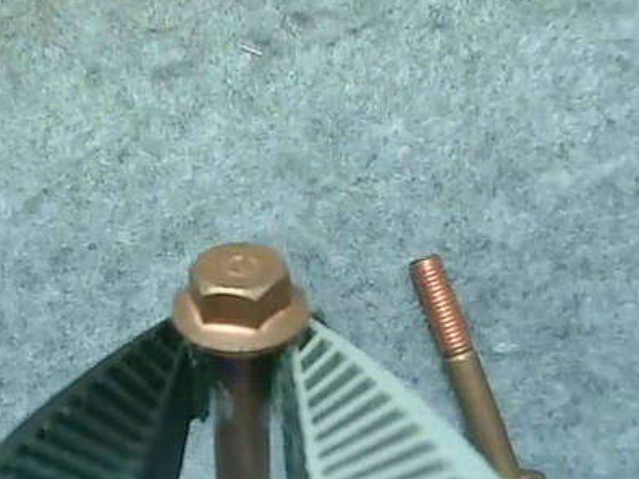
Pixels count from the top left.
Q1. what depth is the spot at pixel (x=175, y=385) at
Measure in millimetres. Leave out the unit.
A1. 109

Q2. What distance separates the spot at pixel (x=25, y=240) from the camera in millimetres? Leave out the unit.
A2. 223

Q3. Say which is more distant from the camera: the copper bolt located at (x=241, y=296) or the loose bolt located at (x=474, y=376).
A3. loose bolt

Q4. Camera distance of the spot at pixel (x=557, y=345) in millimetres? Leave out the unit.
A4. 217

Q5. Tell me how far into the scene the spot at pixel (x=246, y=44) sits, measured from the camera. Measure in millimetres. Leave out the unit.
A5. 221

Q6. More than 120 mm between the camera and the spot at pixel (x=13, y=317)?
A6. Yes

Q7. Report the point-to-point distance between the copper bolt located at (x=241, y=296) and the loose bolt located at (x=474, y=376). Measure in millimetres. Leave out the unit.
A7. 119

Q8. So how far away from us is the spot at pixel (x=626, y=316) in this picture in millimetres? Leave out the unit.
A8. 216

